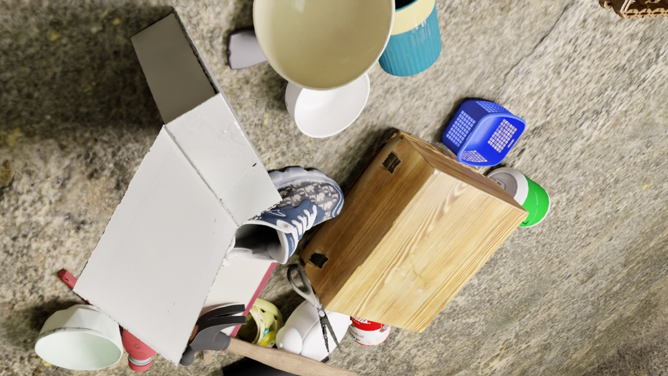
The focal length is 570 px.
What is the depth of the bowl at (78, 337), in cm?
79.6
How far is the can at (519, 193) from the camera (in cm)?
105.7
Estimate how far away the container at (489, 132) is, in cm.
89.8
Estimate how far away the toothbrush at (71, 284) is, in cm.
82.1
